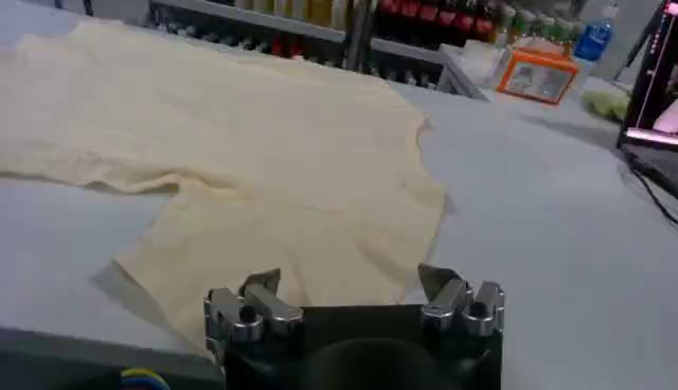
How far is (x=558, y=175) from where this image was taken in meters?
0.487

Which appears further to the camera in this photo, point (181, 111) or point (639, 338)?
point (181, 111)

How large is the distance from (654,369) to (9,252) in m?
0.448

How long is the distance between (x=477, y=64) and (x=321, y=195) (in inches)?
34.40

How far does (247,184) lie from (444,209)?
0.198 metres

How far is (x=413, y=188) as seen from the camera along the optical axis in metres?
0.382

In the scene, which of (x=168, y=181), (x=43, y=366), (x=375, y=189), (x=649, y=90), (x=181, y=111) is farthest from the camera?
(x=649, y=90)

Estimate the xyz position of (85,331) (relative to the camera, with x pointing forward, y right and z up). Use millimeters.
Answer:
(196, -146, -73)

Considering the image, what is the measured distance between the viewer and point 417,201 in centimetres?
36.2

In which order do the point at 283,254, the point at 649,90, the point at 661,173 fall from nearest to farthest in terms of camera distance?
1. the point at 283,254
2. the point at 661,173
3. the point at 649,90

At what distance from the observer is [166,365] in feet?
0.642

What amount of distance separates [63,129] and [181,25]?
1.340m

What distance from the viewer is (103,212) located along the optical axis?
269mm

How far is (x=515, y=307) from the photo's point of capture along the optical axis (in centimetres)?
27.0

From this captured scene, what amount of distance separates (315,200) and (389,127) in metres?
0.220

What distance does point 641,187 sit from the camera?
1.672 feet

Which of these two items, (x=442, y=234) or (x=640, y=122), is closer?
(x=442, y=234)

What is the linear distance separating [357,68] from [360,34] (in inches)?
4.92

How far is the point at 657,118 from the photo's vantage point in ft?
1.977

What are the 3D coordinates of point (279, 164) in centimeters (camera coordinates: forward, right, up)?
(36.7, -6.7, 3.9)

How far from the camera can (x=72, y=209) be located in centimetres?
26.5

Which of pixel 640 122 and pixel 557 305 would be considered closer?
pixel 557 305

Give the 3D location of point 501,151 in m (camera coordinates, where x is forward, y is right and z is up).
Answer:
(0.518, 0.234, 0.075)
